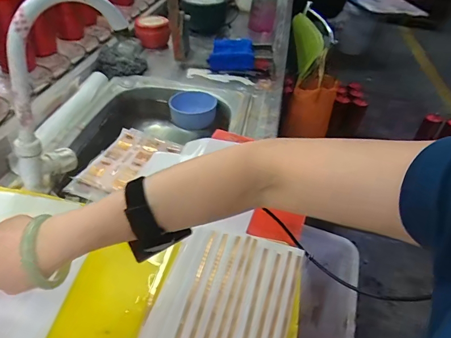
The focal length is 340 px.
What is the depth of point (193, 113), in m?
0.812
